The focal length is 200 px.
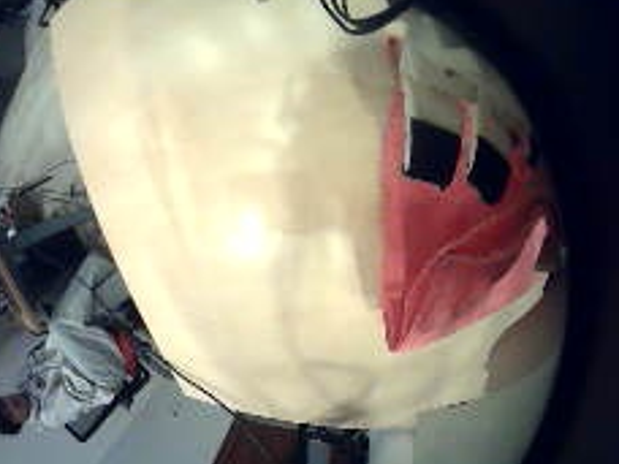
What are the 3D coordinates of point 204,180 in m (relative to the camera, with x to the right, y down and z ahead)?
(-0.081, -0.047, 0.157)

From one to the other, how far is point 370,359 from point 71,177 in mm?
1898

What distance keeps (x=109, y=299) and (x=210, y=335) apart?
2.913 feet

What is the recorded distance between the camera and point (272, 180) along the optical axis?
0.520ft

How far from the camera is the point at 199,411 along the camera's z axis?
1090 mm

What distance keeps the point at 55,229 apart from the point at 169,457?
1.73 metres

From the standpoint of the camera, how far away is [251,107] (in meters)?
0.14

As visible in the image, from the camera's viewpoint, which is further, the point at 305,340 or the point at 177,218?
the point at 305,340

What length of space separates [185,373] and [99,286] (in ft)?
2.49

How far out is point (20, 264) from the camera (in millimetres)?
431

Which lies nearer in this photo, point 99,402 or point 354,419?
point 354,419

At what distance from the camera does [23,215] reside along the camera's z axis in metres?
0.62

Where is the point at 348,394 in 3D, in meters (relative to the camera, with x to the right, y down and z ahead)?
(0.074, 0.199, 0.230)

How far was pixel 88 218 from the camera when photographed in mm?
589

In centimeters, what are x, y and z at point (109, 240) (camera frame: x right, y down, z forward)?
(-23.9, -0.4, 17.1)

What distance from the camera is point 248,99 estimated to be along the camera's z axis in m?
0.14

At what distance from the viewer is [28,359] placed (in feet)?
0.63

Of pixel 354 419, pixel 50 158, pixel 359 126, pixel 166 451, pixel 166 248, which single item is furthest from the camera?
pixel 50 158

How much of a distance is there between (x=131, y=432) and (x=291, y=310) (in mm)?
2055

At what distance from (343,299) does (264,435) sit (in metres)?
1.68

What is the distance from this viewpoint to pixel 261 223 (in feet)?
0.55

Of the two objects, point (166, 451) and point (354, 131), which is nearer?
point (354, 131)

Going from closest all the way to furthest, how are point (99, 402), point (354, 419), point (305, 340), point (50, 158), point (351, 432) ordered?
point (305, 340) → point (354, 419) → point (351, 432) → point (99, 402) → point (50, 158)
